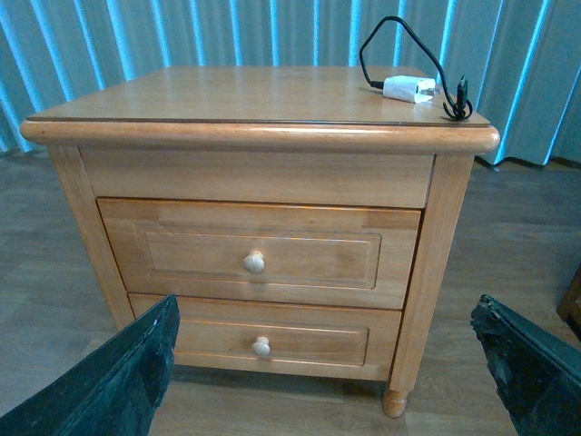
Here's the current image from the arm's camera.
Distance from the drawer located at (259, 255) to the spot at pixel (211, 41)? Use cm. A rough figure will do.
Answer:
They're about 116 cm apart.
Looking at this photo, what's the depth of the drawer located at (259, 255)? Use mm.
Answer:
Looks like 427 mm.
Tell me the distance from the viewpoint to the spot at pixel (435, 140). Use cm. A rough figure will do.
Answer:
33 cm, roughly.
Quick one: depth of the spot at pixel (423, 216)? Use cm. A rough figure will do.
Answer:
Looks like 38 cm.
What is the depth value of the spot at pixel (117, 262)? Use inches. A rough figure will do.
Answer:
It's 18 in away.
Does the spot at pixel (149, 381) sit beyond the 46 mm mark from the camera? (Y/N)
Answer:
Y
